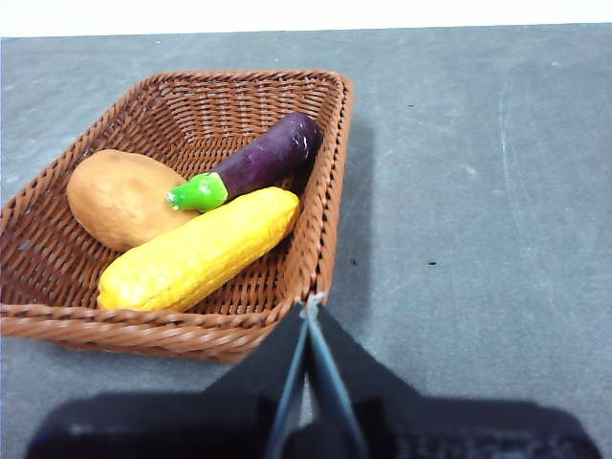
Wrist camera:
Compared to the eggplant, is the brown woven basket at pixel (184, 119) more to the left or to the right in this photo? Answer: left
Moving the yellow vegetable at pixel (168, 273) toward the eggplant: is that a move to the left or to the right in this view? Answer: right
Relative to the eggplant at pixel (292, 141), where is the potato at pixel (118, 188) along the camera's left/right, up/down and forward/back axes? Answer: 10 cm to the left / 4 cm down / 7 cm back
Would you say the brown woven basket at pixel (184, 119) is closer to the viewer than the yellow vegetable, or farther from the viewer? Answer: farther
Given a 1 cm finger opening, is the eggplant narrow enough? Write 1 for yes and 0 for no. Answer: 0
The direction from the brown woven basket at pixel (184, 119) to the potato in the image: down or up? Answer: down
